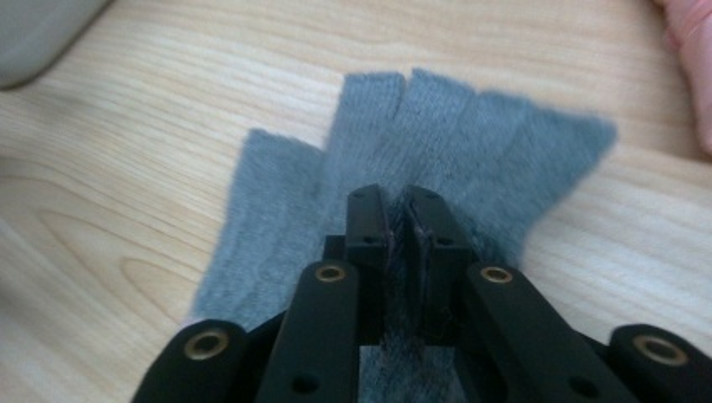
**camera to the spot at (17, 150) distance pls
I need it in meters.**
Around 0.168 meters.

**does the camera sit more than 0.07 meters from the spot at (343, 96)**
Yes.

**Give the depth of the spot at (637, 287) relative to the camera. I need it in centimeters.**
10.6 centimeters from the camera.

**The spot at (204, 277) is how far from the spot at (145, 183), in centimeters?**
Best guess: 5.4 centimeters.

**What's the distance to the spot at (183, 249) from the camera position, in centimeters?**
That's 13.3 centimeters.

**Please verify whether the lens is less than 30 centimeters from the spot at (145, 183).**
Yes.

